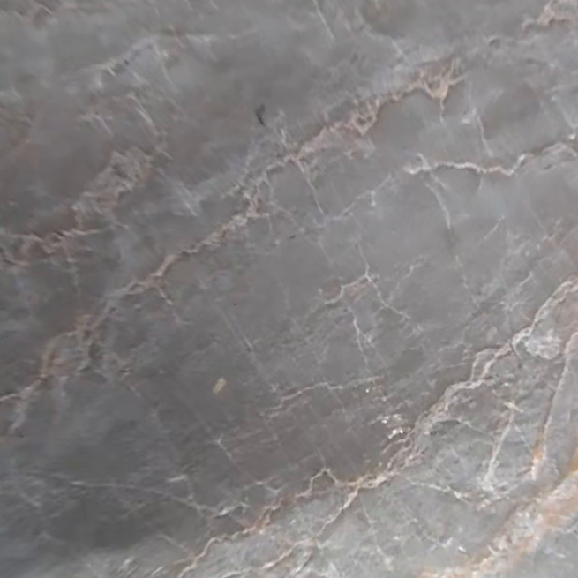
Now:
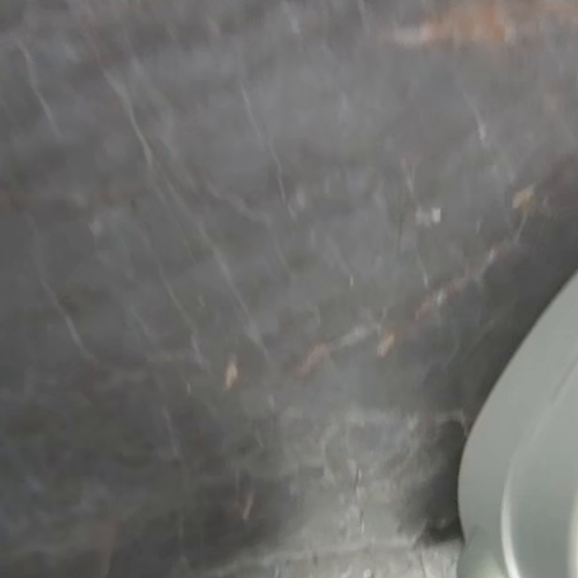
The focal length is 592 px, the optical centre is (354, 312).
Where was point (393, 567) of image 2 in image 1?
out of view
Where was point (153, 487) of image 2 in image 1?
out of view
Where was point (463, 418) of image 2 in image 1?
out of view
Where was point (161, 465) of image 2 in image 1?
out of view
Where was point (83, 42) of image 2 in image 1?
out of view
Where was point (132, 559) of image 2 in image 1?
out of view
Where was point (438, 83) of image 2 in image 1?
out of view
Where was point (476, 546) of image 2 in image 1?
out of view
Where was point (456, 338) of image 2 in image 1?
out of view
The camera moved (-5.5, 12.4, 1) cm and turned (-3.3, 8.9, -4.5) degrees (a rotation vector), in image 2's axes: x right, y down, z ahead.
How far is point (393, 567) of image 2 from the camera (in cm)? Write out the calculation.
Same point in image 1: out of view, so can't triangulate
Depth by eye ≈ 12.6 cm
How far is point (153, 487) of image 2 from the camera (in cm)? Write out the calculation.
Same point in image 1: out of view, so can't triangulate
Depth by eye ≈ 10.9 cm
